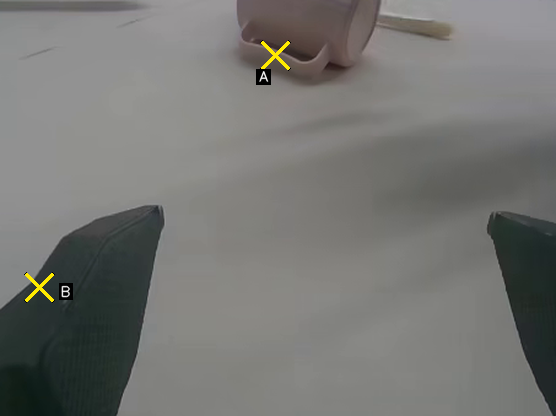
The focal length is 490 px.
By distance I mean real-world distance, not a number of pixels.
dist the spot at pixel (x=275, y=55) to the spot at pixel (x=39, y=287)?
33.2 cm
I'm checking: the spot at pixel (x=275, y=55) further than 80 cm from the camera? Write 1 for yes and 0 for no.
0
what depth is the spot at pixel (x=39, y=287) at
6.7 cm
